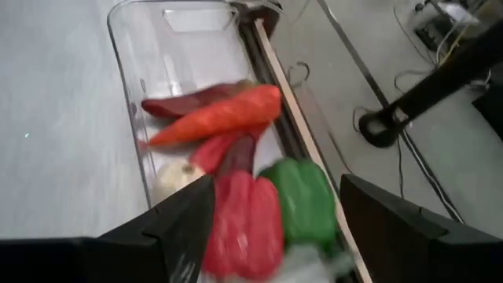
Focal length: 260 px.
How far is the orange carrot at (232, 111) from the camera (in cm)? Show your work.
True span ~ 12.6 cm
Endpoints: (165, 128), (280, 99)
Span in pixels = sqrt((280 - 165)**2 + (128 - 99)**2) = 119 px
Depth = focal length * true span / span in pixels = 260 * 12.6 / 119 = 27.5 cm
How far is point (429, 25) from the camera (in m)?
2.266
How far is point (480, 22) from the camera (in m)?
2.226
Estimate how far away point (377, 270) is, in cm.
8.0
